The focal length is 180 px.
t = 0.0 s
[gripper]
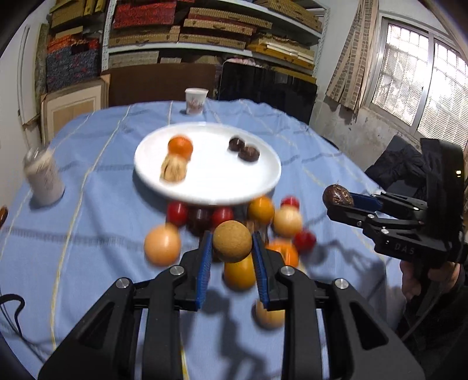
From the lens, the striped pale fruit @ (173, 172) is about 25.1 cm away.
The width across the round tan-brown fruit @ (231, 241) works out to 2.5 cm.
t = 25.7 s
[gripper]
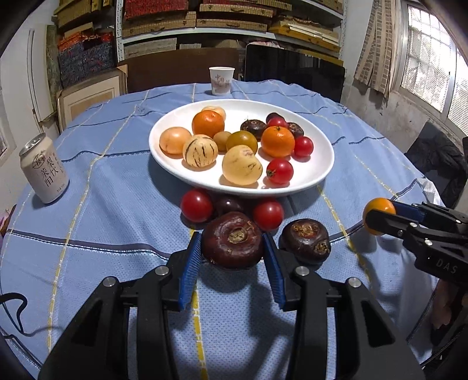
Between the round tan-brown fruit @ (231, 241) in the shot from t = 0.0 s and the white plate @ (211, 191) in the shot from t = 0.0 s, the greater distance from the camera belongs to the white plate.
